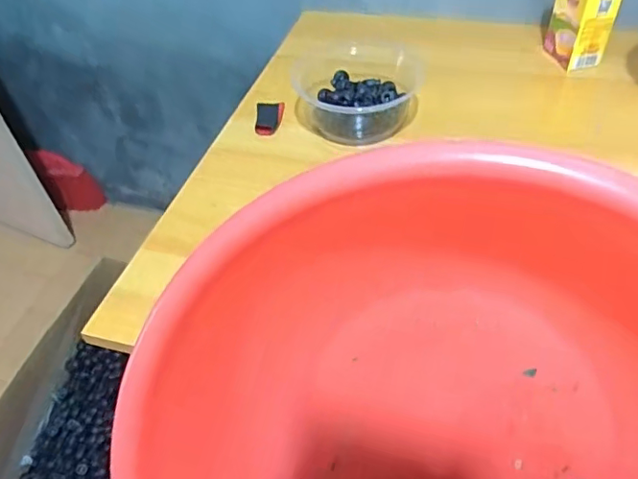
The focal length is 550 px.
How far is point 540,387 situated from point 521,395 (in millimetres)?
13

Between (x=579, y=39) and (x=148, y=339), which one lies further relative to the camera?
(x=579, y=39)

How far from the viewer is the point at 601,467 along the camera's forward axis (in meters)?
0.34

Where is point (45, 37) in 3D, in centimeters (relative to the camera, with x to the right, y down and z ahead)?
(-48.8, -36.0, 97.5)

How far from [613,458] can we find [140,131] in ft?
3.25

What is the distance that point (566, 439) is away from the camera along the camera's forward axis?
1.133 feet

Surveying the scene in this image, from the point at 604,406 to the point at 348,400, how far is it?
16.1 centimetres

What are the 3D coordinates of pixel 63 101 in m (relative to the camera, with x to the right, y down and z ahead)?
(-0.505, -0.273, 1.080)

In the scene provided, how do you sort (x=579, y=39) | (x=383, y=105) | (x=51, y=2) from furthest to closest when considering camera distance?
(x=51, y=2) → (x=579, y=39) → (x=383, y=105)

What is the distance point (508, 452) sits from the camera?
354 mm

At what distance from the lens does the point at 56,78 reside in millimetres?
1045

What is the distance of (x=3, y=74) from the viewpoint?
1.05m

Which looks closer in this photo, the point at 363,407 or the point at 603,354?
the point at 603,354

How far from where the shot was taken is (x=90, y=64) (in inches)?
39.38

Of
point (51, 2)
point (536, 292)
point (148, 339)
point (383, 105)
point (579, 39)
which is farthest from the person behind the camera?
point (51, 2)

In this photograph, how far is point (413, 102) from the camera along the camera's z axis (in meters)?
0.61

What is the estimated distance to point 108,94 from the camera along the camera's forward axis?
1040mm

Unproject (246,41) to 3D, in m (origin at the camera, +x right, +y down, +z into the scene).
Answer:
(-0.120, -0.325, 0.899)

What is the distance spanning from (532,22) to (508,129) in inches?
5.67

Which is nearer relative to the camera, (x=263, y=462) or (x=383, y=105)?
(x=263, y=462)

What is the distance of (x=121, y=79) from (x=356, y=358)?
0.84 metres

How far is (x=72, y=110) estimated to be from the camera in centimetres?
108.2

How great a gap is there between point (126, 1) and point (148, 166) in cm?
34.2
